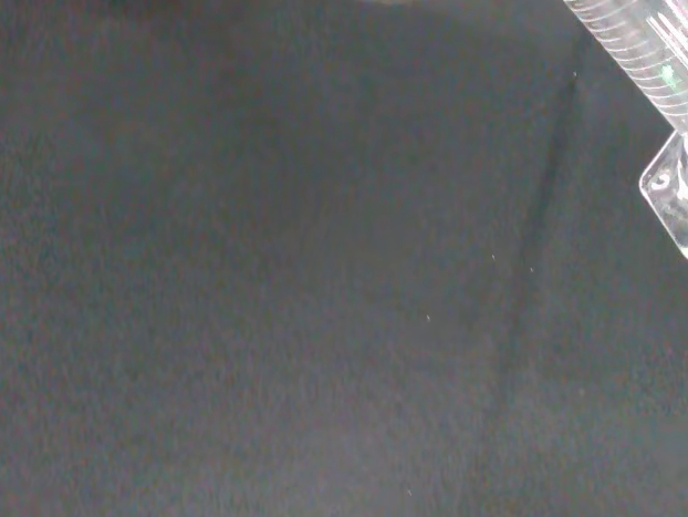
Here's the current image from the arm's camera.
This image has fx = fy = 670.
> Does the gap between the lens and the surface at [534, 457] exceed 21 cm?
Yep
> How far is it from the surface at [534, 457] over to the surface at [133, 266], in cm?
19.5
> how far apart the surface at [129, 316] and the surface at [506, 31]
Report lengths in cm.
19.7
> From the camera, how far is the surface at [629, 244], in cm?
30.6
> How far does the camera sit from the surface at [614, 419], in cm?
31.1
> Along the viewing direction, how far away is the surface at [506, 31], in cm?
28.9
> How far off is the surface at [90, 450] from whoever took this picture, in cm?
27.8
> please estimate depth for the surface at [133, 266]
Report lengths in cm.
27.5
